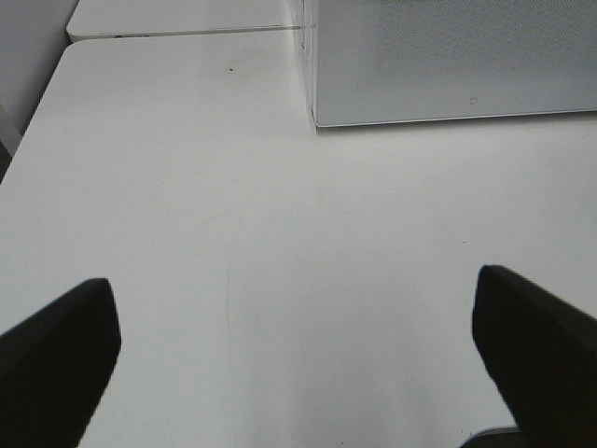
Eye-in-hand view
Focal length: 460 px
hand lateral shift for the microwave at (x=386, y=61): Right 9.9 centimetres.
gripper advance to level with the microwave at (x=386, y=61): 39.8 centimetres.
